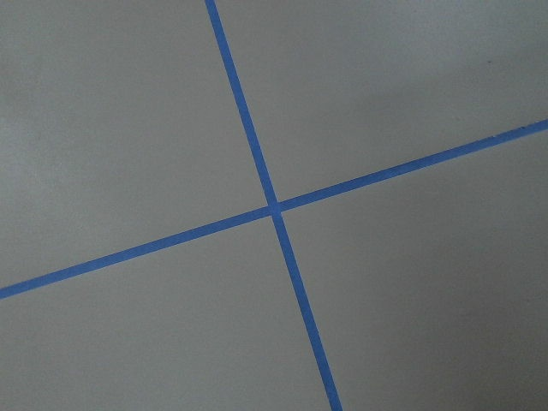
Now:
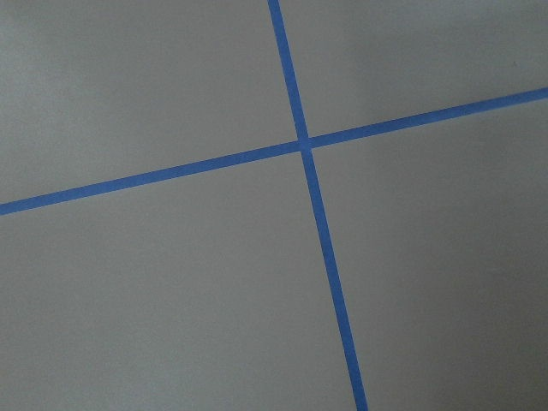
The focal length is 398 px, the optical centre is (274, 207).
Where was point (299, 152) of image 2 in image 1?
[270, 217]
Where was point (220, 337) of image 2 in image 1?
[210, 399]
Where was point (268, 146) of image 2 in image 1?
[241, 214]
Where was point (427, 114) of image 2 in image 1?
[383, 171]
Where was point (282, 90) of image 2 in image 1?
[249, 162]
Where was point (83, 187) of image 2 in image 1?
[74, 267]
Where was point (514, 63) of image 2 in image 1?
[456, 119]
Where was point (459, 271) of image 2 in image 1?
[430, 315]
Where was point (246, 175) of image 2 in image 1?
[223, 242]
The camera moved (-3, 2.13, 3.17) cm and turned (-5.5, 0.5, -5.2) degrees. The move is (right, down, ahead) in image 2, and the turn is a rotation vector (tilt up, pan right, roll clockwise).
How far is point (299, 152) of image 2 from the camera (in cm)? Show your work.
In image 1: (270, 217)
Lens distortion: small
With the camera's turn undone = (270, 217) rotated by (5.5, -0.5, 5.2) degrees = (267, 178)
Shift in x = 267 - 299 = -32 px
Pixels from centre = 267 - 274 = -7 px
Depth = (focal length * move right - pixels from centre * move ahead) / shift = (398 * (-3) - (-7) * 3.17) / (-32) = (-1194 - (-22.19)) / (-32) = -1171.81 / (-32) = 36.6 cm
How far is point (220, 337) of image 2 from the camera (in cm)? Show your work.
In image 1: (210, 399)
Lens distortion: small
With the camera's turn undone = (210, 399) rotated by (5.5, -0.5, 5.2) degrees = (194, 348)
Shift in x = 194 - 220 = -26 px
Pixels from centre = 194 - 274 = -80 px
Depth = (focal length * move right - pixels from centre * move ahead) / shift = (398 * (-3) - (-80) * 3.17) / (-26) = (-1194 - (-253.6)) / (-26) = -940.4 / (-26) = 36.2 cm
